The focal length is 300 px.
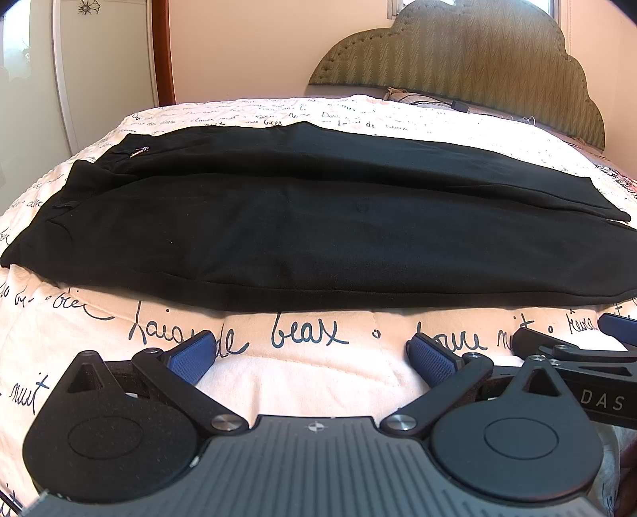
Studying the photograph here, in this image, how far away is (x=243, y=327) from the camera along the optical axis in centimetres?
14.8

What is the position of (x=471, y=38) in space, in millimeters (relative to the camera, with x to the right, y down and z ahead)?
(821, -1190, 1024)

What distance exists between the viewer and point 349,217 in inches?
8.88

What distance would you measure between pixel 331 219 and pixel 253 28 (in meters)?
1.494

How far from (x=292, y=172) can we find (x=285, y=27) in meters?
1.378

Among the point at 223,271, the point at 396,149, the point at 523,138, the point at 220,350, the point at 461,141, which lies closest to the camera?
the point at 220,350

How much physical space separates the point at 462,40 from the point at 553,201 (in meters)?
1.420

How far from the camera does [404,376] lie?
131 millimetres

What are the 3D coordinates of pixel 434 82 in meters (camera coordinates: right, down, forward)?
(0.623, -0.955, 1.226)

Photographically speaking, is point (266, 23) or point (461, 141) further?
point (266, 23)

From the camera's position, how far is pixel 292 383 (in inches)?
5.00

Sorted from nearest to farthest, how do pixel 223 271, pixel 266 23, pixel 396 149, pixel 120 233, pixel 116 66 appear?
pixel 223 271 < pixel 120 233 < pixel 396 149 < pixel 116 66 < pixel 266 23

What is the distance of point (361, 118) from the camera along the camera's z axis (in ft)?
1.767

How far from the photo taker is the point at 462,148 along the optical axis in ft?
1.220

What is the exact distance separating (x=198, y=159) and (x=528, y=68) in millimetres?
1868

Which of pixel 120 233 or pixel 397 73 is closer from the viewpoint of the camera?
pixel 120 233

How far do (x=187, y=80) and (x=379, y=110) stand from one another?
1.250m

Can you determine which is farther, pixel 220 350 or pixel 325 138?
pixel 325 138

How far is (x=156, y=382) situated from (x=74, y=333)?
10.0 centimetres

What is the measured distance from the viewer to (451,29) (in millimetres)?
1014

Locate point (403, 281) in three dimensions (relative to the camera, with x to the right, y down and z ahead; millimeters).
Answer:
(53, 8, 171)

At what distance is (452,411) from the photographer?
0.064 metres

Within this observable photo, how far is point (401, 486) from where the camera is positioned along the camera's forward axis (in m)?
0.044
